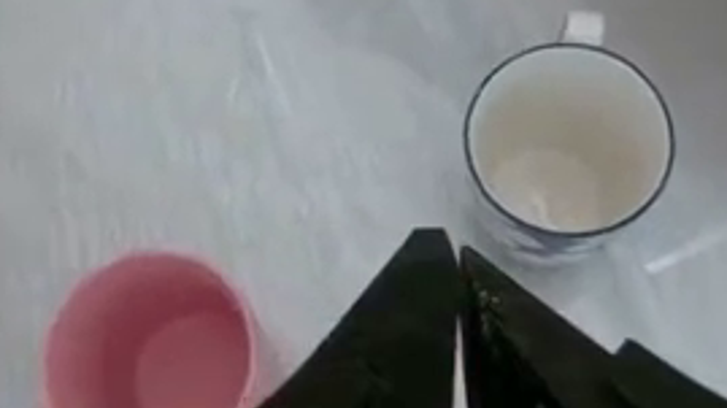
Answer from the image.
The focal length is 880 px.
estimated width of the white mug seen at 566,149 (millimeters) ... 85
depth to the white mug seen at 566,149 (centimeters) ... 36.1
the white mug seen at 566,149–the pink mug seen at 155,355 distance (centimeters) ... 22.4
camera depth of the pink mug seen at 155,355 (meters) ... 0.431
